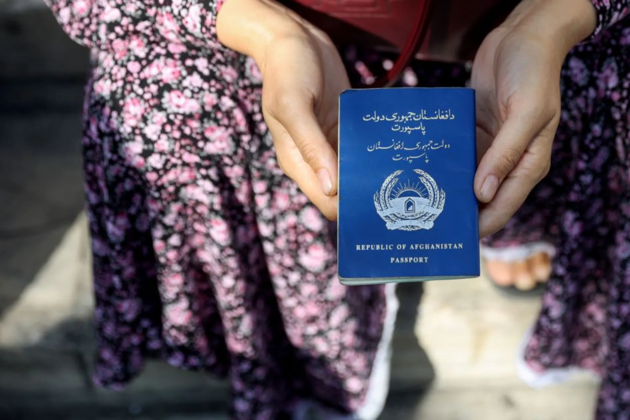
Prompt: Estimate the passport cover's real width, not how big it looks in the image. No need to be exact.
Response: Edge to edge, the passport cover spans 3 inches.

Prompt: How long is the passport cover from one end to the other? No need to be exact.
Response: The longest side of the passport cover is approximately 5 inches.

